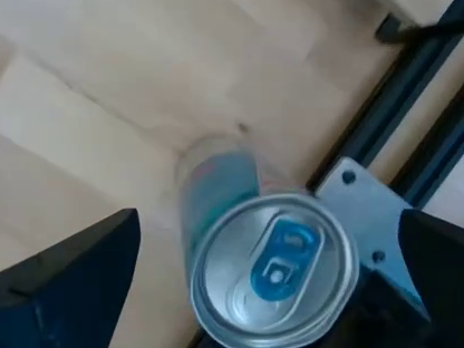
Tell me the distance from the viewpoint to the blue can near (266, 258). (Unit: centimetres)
approximately 13.0 cm
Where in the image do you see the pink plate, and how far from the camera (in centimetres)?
The camera can't see the pink plate from here.
